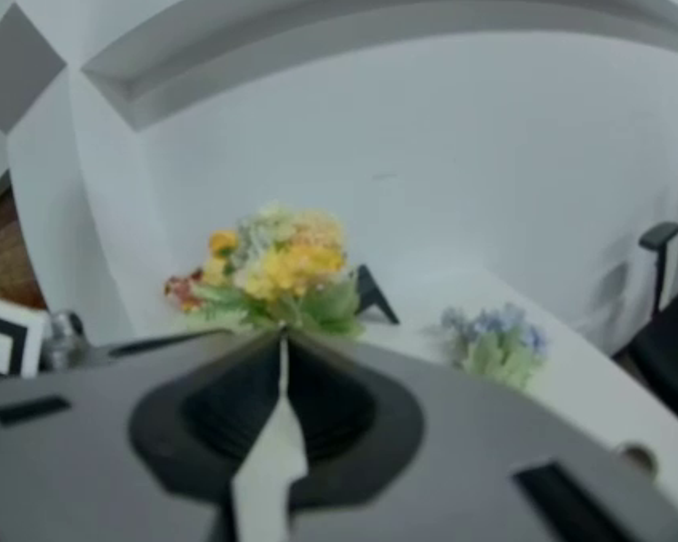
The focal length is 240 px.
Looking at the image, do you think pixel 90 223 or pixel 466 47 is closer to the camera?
pixel 90 223

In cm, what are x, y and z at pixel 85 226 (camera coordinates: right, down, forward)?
(-51.4, -6.2, 32.5)

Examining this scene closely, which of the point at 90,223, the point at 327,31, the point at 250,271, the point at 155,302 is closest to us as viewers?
the point at 250,271

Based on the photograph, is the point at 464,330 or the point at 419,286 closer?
the point at 464,330

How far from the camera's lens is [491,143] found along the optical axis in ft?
1.59

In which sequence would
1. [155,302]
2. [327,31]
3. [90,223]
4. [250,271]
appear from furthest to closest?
[155,302] → [327,31] → [90,223] → [250,271]

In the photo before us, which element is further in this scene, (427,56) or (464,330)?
(427,56)

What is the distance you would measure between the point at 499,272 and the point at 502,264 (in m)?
0.02

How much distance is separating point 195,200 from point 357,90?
45.8cm

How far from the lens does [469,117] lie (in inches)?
18.11

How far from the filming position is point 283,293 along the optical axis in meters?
0.22

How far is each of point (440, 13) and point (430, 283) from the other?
2.121 ft

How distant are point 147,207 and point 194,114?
26.8cm

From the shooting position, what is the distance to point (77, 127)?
9.79 inches

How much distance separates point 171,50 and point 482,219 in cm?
85.7

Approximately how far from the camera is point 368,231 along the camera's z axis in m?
0.54

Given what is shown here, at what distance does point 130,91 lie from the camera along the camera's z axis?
366 mm

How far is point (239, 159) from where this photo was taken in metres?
0.47

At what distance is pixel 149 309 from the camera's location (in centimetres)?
46.5

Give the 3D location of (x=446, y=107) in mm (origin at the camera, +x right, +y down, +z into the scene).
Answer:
(257, -340, 450)

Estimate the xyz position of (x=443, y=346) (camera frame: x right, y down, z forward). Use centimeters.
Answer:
(17.8, 13.0, 41.7)

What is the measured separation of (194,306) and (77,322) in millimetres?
320

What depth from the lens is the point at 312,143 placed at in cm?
46.3
